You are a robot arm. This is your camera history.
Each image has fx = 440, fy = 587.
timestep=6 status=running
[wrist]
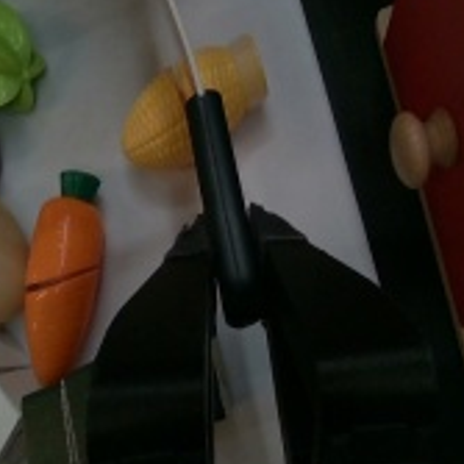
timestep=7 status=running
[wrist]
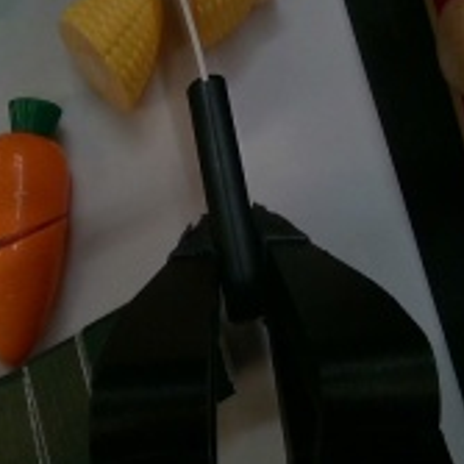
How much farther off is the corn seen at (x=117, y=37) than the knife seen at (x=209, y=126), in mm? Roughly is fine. 30
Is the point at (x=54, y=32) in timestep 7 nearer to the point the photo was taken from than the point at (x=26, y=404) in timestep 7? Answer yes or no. No
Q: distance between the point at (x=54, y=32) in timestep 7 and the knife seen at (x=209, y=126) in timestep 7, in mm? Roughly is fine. 113
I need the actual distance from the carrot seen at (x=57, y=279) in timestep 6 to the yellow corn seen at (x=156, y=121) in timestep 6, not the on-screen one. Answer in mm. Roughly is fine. 74
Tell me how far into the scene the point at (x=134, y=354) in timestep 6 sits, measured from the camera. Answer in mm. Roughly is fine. 78
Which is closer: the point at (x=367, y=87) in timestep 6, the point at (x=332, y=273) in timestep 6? point at (x=332, y=273) in timestep 6
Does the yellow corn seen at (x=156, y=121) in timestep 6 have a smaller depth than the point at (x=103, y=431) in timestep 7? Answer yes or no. No
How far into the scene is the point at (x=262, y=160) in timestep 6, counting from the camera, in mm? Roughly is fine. 232
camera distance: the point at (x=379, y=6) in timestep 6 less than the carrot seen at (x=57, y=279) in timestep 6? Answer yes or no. No
